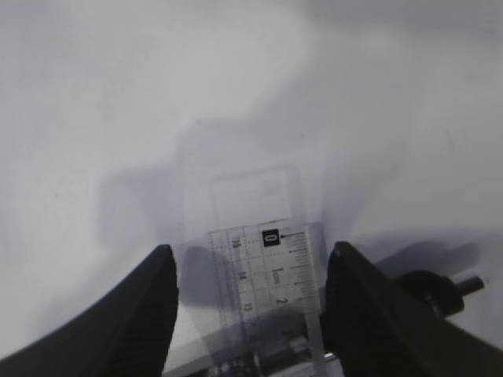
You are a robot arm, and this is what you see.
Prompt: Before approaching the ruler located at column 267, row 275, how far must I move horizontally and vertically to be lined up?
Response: 0.006 metres right, 0.012 metres down.

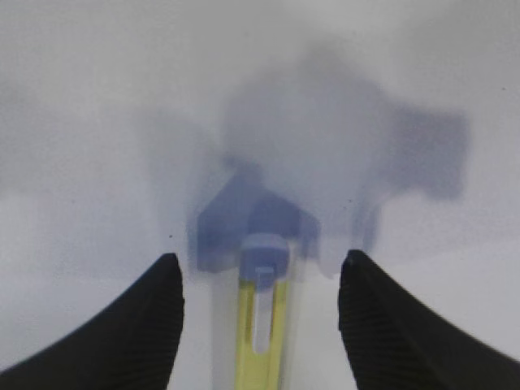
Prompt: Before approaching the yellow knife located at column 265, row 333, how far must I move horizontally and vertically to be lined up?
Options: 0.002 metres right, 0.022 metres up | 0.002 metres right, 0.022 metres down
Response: 0.002 metres right, 0.022 metres down

